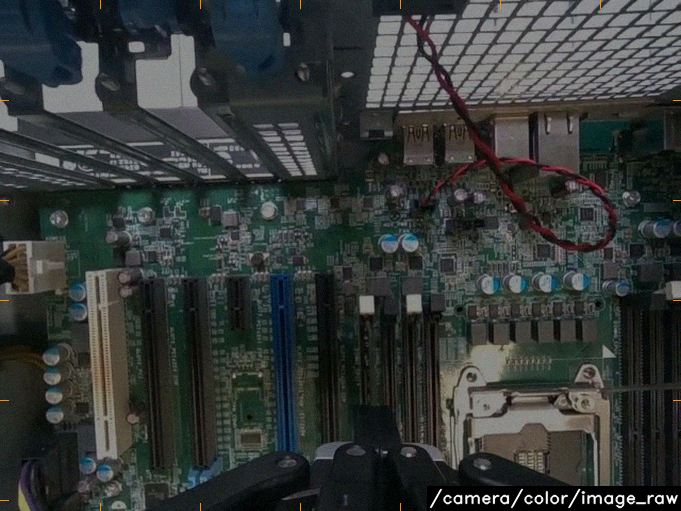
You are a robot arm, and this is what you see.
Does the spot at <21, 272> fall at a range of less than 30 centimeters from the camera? Yes
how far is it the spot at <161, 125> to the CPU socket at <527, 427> About 19.9 centimeters
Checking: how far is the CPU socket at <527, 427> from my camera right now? About 19.8 centimeters
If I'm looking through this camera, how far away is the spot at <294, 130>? About 10.9 centimeters
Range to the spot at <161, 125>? About 10.3 centimeters
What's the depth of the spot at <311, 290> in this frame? About 19.9 centimeters
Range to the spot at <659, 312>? About 19.3 centimeters
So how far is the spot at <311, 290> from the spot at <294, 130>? About 10.2 centimeters
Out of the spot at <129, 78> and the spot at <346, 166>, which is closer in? The spot at <129, 78>
